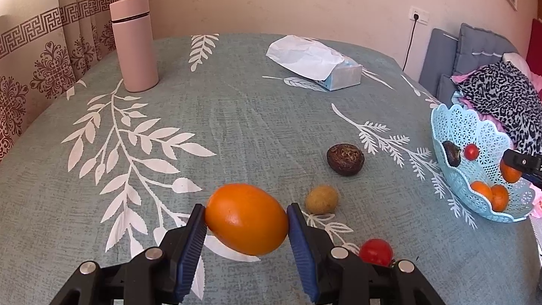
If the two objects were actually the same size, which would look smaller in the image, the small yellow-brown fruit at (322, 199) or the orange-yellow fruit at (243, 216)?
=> the small yellow-brown fruit
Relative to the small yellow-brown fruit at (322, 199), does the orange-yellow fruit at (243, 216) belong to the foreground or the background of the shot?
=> the foreground
